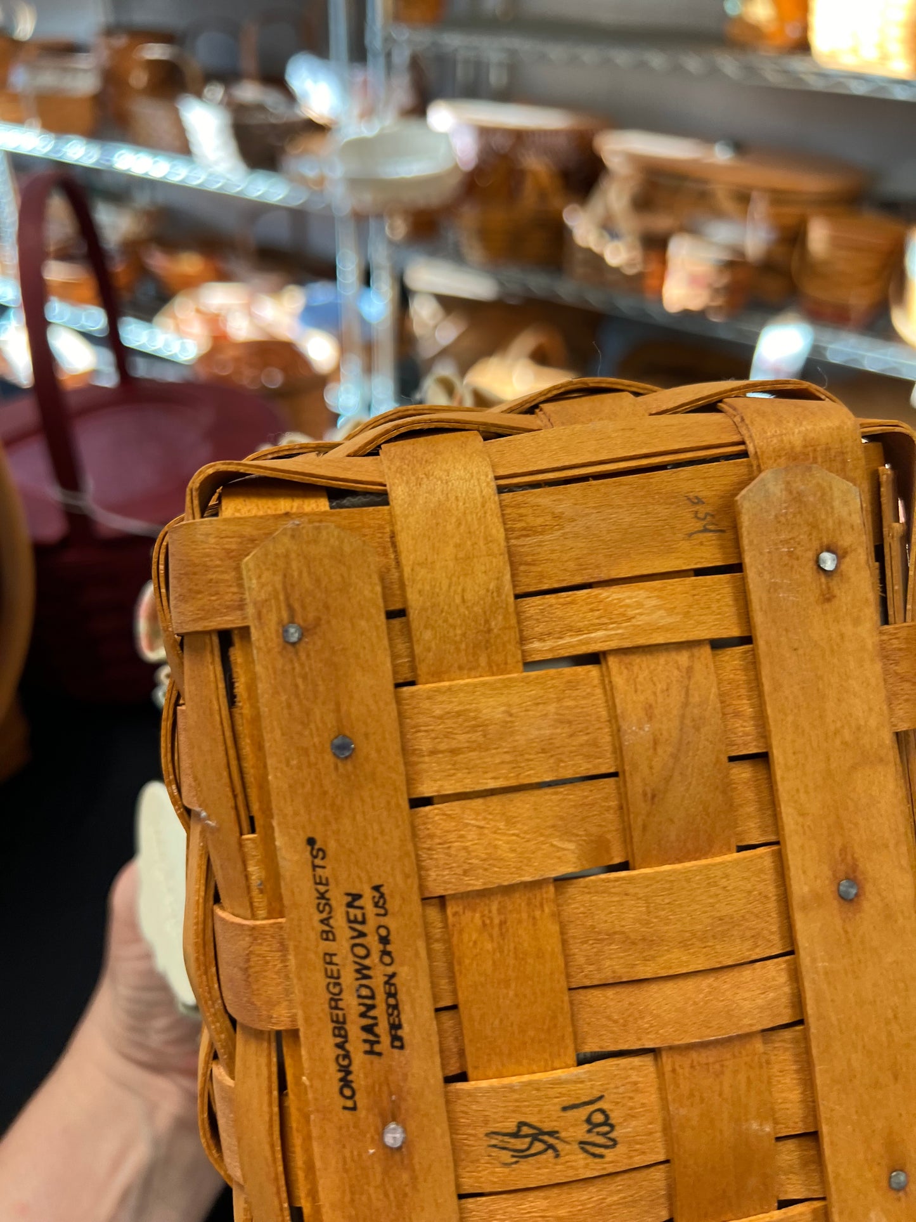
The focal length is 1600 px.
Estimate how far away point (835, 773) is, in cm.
94.9
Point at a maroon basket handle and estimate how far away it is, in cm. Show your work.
Position in the image: (40, 324)
Opposite edges: (51, 170), (73, 533)
Size in pixels = sqrt((73 - 51)^2 + (533 - 170)^2) = 364 px
Physical size: about 29.8 cm
Depth = focal length * physical size / size in pixels = 1600 * 29.8 / 364 = 131.0 cm
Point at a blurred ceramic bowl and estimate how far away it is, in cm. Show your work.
Position in the image: (399, 167)
Opposite edges: (341, 169), (459, 167)
Size in pixels = sqrt((459 - 341)^2 + (169 - 167)^2) = 118 px
Physical size: about 13.3 cm
Depth = focal length * physical size / size in pixels = 1600 * 13.3 / 118 = 180.3 cm
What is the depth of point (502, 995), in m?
0.94
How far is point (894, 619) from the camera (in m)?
0.96
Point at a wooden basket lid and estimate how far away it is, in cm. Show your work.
Position in the image: (729, 163)
Opposite edges: (595, 143), (864, 184)
Size in pixels = sqrt((864 - 595)^2 + (184 - 143)^2) = 272 px
Physical size: about 34.9 cm
Depth = focal length * physical size / size in pixels = 1600 * 34.9 / 272 = 205.3 cm
